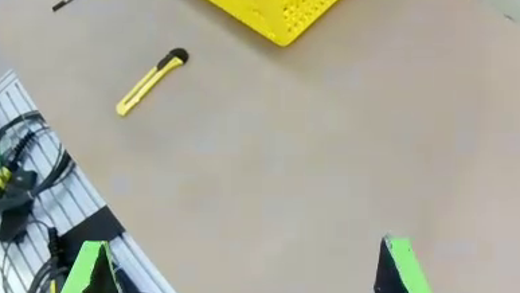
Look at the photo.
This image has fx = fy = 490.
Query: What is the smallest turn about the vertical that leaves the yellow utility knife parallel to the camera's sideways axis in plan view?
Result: About 45°.
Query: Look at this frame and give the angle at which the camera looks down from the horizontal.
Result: About 59°.
